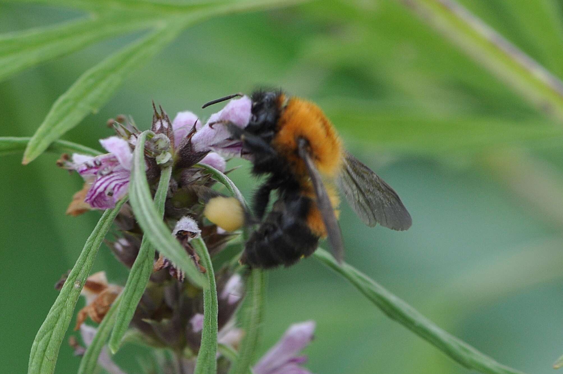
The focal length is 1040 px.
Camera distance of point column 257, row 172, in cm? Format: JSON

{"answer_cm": 9.7}

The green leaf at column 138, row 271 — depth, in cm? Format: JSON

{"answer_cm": 7.8}

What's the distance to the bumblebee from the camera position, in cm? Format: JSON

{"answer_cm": 9.6}

